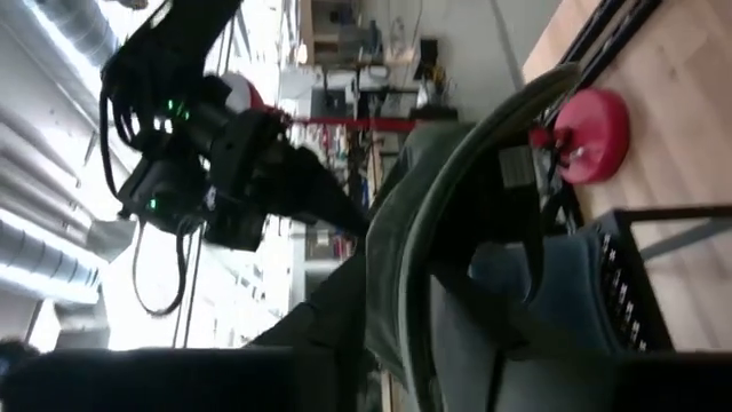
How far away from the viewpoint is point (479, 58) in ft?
9.95

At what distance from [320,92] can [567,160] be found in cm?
400.2

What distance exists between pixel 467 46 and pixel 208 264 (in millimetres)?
3069

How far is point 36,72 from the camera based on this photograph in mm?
2125

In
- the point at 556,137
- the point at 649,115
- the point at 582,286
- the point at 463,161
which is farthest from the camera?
the point at 556,137

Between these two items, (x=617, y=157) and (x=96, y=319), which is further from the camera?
(x=96, y=319)

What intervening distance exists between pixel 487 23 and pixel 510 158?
3216mm

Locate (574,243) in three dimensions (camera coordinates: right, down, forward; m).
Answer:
(0.201, 0.033, 0.359)

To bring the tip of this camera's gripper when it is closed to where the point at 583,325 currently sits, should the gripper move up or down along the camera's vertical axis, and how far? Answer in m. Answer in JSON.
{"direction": "down", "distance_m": 0.082}

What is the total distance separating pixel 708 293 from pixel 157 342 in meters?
3.13

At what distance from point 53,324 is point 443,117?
334.5 centimetres

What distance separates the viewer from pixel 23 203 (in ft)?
6.61

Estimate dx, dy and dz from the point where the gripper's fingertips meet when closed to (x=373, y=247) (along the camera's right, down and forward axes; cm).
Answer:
(-0.8, -0.7, 0.8)

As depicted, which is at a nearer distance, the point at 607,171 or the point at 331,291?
the point at 331,291

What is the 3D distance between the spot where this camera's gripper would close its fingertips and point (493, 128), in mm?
51

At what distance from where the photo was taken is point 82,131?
96.41 inches

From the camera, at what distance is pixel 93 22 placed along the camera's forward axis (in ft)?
6.90

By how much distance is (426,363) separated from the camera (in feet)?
0.32

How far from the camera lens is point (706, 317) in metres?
0.41

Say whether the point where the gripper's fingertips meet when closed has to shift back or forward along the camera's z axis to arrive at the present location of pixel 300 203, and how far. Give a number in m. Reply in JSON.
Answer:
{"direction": "forward", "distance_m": 0.197}

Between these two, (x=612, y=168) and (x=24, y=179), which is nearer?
(x=612, y=168)

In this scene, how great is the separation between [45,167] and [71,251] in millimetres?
569

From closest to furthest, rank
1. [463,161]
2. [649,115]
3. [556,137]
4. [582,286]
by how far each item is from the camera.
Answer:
[463,161] < [582,286] < [649,115] < [556,137]

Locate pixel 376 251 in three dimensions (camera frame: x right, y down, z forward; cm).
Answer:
(0.3, 1.3, 11.7)

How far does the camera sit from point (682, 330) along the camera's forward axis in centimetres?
44.3

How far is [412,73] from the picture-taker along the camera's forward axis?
438.9 cm

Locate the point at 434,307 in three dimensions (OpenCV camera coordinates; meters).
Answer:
(0.017, 0.026, 0.097)
